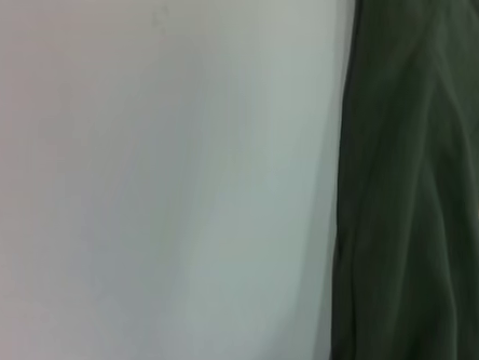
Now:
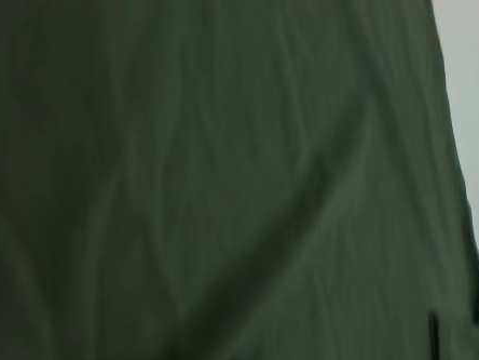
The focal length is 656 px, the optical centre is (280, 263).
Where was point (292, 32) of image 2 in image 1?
out of view
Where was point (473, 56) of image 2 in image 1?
out of view
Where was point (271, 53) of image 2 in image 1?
out of view
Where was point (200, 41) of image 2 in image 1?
out of view
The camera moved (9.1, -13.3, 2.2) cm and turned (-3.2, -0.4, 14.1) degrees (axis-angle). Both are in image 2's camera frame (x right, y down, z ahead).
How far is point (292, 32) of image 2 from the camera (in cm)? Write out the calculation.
In image 1: out of view, so can't triangulate
Depth by eye ~ 35.5 cm
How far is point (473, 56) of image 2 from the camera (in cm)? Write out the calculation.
In image 1: out of view, so can't triangulate
Depth by eye ~ 66.4 cm
